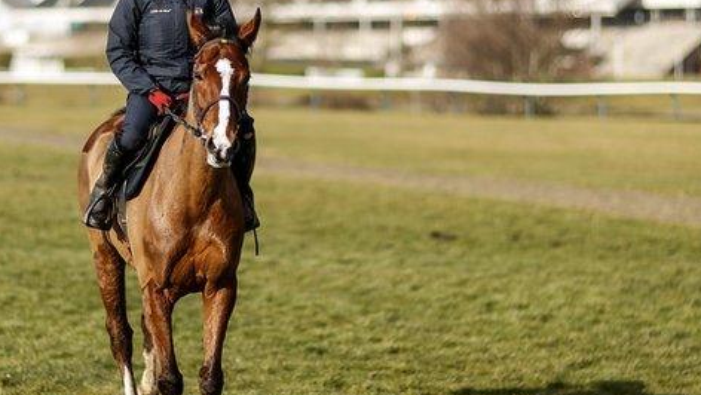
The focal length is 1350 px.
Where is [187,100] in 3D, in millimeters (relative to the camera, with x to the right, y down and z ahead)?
(-924, -553, 7681)

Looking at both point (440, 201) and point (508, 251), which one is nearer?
point (508, 251)

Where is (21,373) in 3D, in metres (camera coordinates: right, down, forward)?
(-2.41, 1.29, 9.94)

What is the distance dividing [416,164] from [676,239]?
11431mm

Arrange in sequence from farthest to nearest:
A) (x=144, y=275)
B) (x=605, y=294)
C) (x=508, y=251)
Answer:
(x=508, y=251) > (x=605, y=294) > (x=144, y=275)

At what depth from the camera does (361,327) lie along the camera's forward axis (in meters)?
12.2

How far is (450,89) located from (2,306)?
34856 millimetres

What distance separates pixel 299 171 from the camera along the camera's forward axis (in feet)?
88.0

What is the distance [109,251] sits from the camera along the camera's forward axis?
8789 millimetres

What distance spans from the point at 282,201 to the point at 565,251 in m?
6.29

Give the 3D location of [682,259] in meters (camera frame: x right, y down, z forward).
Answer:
(3.97, 0.74, 16.27)

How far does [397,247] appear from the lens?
1730cm

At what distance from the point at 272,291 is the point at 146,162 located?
6556 mm

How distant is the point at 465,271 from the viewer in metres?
15.3

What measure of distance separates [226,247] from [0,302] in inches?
249

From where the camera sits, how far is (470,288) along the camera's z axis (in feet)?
46.5

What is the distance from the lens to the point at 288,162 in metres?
28.8

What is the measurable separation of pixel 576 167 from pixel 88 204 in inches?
790

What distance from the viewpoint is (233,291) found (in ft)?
24.1

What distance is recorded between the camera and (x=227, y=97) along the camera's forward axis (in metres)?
6.70

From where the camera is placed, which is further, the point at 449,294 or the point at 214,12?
the point at 449,294

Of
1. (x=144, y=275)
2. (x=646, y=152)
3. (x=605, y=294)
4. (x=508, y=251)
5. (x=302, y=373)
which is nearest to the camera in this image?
(x=144, y=275)

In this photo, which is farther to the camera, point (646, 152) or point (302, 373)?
point (646, 152)
